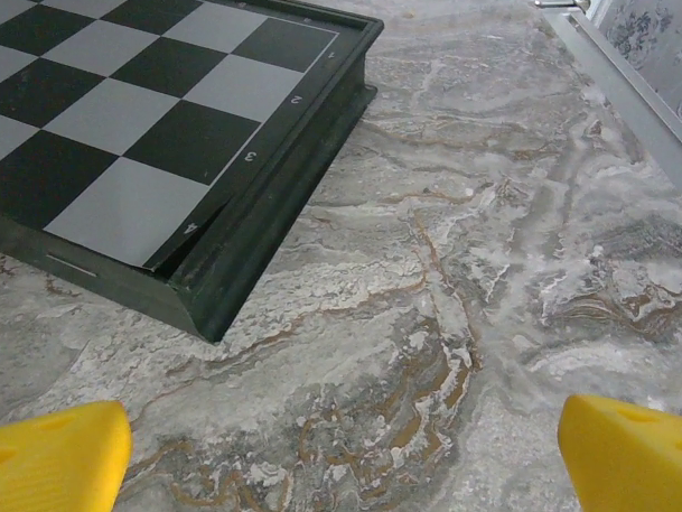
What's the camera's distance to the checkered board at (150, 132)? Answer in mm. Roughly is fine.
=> 174 millimetres.
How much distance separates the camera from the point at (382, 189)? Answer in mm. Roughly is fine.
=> 214 millimetres.
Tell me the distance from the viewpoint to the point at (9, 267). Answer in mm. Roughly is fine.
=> 183 millimetres.
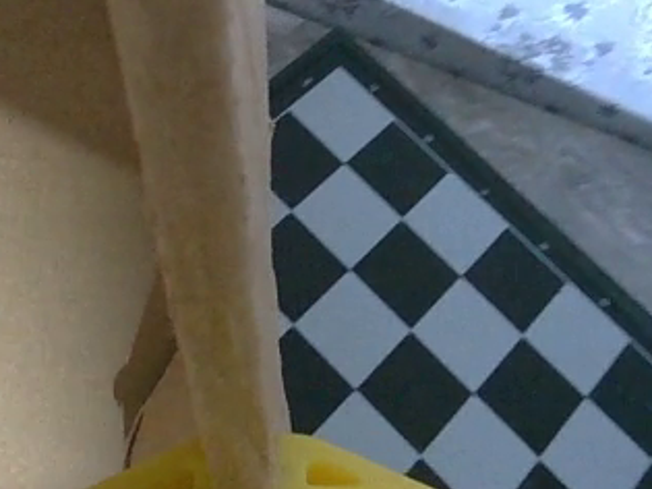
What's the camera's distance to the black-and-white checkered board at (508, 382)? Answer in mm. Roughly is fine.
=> 393 millimetres.
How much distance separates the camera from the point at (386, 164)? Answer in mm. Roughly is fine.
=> 416 millimetres.
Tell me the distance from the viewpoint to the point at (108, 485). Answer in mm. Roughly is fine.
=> 80 millimetres.
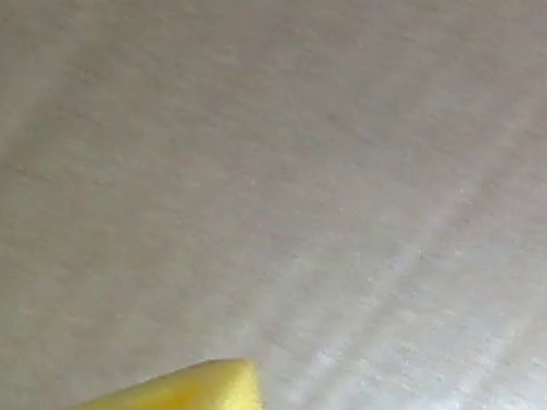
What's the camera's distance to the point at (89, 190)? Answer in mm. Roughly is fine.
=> 146 millimetres.
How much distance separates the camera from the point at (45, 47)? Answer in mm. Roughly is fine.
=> 135 millimetres.
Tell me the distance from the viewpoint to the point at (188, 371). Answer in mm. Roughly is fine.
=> 91 millimetres.
